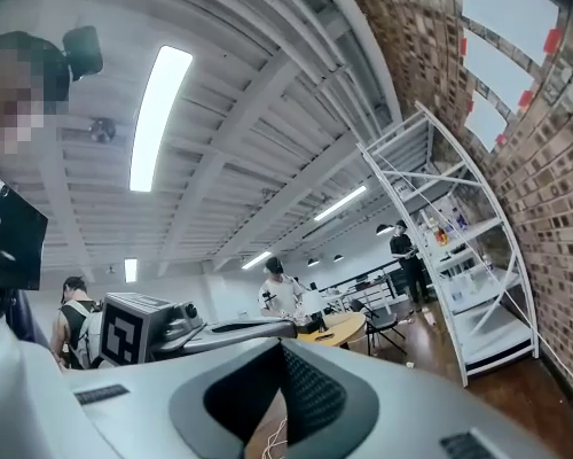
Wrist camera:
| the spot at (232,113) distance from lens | 151 cm |
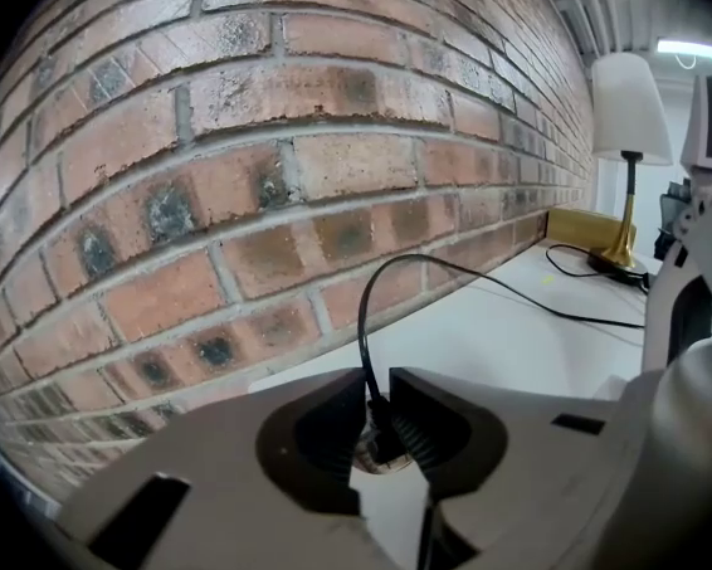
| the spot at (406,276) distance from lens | 20 cm |
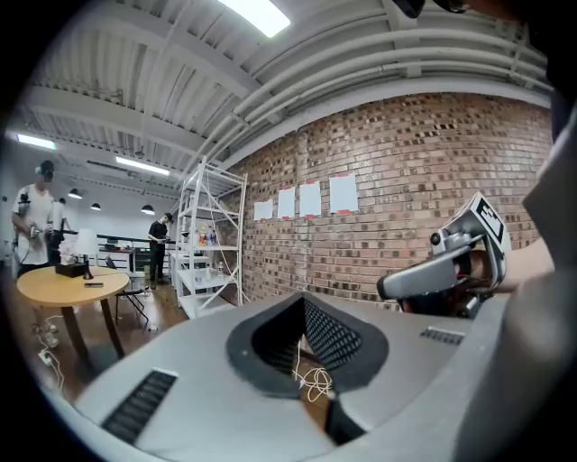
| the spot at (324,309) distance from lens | 8 cm |
